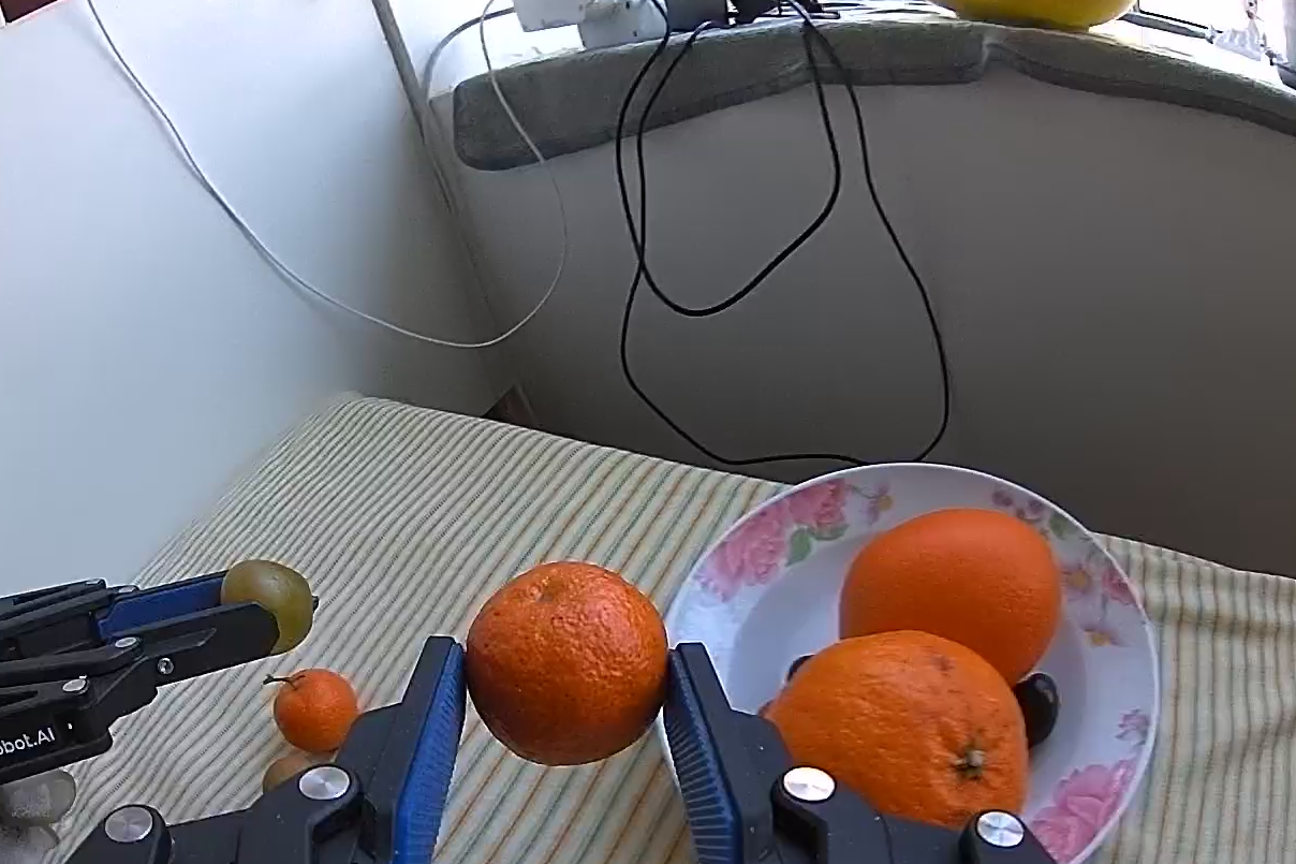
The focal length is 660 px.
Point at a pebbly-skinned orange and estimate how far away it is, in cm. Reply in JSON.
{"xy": [567, 662], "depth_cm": 10.6}
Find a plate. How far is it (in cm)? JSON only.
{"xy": [779, 523], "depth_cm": 24.9}
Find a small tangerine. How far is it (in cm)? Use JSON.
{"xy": [314, 707], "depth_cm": 25.2}
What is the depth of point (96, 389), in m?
0.363
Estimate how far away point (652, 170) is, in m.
0.432
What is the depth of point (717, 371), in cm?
52.8
